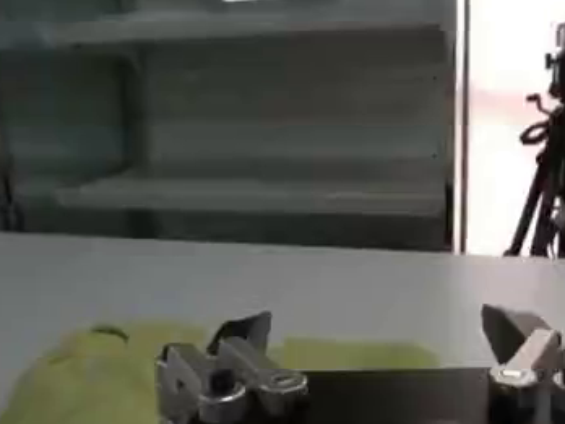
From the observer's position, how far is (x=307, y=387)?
5.60 inches

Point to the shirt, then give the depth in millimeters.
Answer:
(70, 415), 322 millimeters

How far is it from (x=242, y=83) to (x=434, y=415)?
4.678 ft

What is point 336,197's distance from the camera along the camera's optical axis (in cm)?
109.8

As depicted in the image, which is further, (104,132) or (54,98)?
(104,132)

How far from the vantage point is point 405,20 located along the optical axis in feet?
3.174

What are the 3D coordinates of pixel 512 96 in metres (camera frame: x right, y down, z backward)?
(0.581, -0.293, -1.291)

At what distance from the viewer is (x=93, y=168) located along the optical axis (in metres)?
1.486

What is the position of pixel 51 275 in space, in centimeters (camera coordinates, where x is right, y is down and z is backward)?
(-23.9, 6.6, -60.8)

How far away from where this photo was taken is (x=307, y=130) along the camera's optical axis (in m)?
1.461

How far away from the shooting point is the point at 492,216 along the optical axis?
4.491 ft

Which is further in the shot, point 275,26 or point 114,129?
point 114,129

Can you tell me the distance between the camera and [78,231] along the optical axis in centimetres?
145.5

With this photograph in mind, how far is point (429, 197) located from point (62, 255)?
2.160 feet

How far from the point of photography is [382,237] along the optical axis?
4.645ft

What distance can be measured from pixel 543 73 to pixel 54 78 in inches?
46.70

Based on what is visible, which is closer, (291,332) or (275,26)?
(291,332)

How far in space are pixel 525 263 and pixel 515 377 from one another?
1.383 feet
